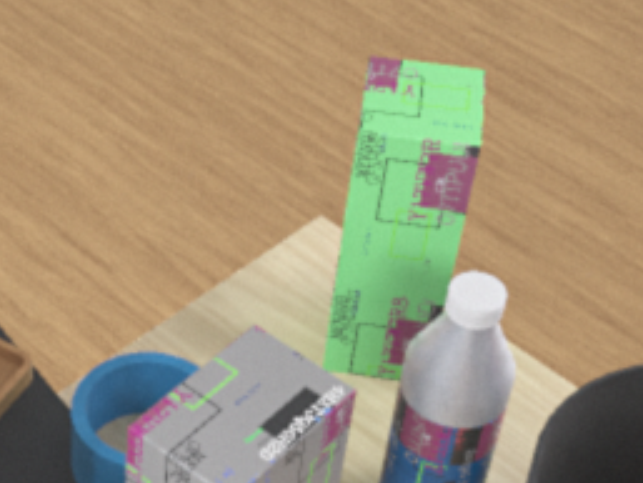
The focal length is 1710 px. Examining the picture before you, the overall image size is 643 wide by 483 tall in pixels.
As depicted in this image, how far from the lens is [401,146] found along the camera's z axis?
986 mm

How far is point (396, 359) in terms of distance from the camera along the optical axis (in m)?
1.10

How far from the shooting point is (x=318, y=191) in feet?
8.83

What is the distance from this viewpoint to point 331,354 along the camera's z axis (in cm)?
110.5

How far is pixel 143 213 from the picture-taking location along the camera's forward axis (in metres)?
2.62
